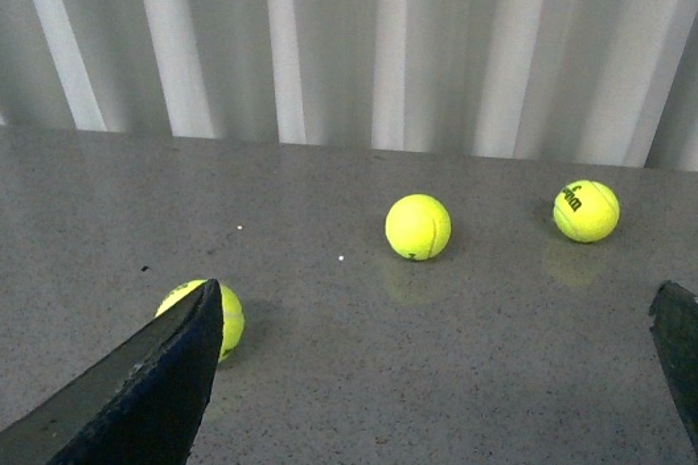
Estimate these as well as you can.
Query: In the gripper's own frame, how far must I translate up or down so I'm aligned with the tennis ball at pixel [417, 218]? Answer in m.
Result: down: 0.214 m
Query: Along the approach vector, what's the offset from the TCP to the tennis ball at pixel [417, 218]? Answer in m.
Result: 0.362 m
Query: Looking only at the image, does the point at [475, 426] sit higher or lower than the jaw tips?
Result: lower
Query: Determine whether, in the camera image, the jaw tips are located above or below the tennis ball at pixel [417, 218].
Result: below
